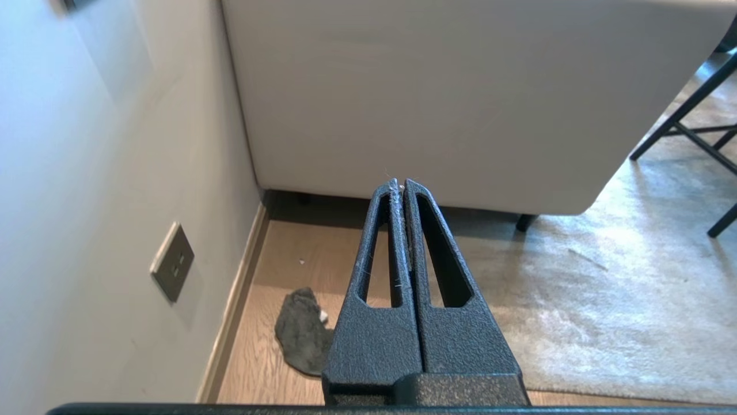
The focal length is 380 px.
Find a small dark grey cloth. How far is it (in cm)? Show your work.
Pixel: (303, 335)
Edges: (281, 346), (323, 325)
Span in the image = √((323 − 281)² + (346 − 325)²) = 47 px
True span ≈ 9.8 cm
Depth = focal length × true span / span in the image = 380 × 9.8 / 47 = 79.2 cm
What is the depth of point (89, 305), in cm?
37.3
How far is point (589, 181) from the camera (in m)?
0.868
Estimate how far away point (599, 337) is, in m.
0.908
